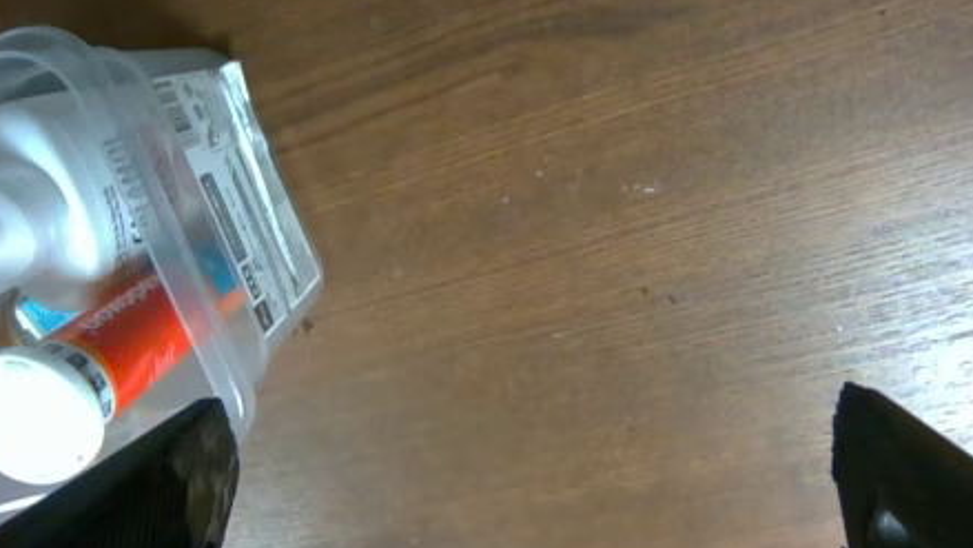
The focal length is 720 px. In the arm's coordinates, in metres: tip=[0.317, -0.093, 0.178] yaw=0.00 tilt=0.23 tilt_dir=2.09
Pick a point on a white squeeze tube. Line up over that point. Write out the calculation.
White squeeze tube: at (27, 225)
Spot straight below the gripper: (565, 156)
Offset right in the picture ≈ -0.134 m
Offset up in the picture ≈ 0.001 m
Picture right, in the arm's axes = (cos(yaw), sin(yaw)) = (cos(0.00), sin(0.00)) = (1.000, 0.000)
Picture up, in the arm's axes = (-sin(yaw), cos(yaw)) = (0.000, 1.000)
Move = offset right * picture right + offset up * picture up = -0.134 * (1.000, 0.000) + 0.001 * (0.000, 1.000) = (-0.134, 0.001) m
New position = tip + move = (0.317, -0.093) + (-0.134, 0.001) = (0.183, -0.092) m
Distance to move = sqrt((-0.134)^2 + 0.001^2) = 0.134 m
Lined up already (within 0.02 m)? 0.134 >= 0.02, so no
